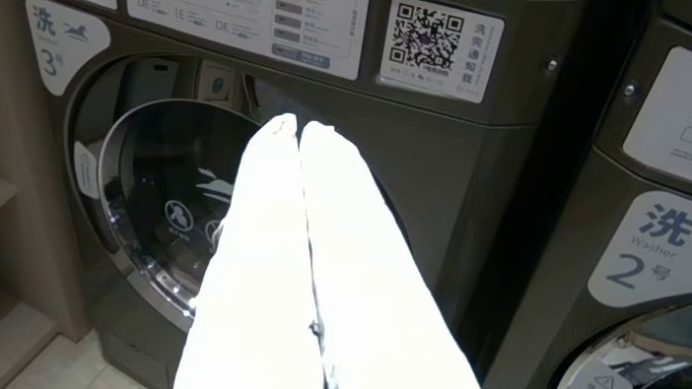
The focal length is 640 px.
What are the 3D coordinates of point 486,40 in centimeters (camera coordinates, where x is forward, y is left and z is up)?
(59.0, -11.9, 13.5)

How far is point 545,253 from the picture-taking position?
0.730m

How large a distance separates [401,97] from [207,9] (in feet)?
0.725

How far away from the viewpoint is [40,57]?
0.833 meters

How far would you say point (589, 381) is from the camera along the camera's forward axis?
0.777m

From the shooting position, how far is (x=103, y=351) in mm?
1333

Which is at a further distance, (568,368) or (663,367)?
(568,368)

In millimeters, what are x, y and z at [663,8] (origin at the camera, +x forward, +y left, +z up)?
(540, -240, 144)

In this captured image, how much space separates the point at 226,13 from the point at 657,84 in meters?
0.394

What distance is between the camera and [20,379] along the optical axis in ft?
4.292

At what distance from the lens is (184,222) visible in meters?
0.934

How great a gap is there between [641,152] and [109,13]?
568 millimetres

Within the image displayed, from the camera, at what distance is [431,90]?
2.100 ft

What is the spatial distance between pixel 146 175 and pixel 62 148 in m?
0.153

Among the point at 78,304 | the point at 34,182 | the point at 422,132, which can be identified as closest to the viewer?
the point at 422,132

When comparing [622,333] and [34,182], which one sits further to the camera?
[34,182]

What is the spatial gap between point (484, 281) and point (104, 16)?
0.557m

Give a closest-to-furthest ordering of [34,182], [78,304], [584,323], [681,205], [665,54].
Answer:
1. [665,54]
2. [681,205]
3. [584,323]
4. [34,182]
5. [78,304]

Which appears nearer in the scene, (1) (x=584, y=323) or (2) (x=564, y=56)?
(2) (x=564, y=56)

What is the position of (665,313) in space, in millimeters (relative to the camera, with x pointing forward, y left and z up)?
(681, -302, -114)

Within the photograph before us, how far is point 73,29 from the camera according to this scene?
0.770 meters

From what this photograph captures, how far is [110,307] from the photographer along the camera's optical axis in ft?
3.876

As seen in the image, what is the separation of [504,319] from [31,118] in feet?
2.449
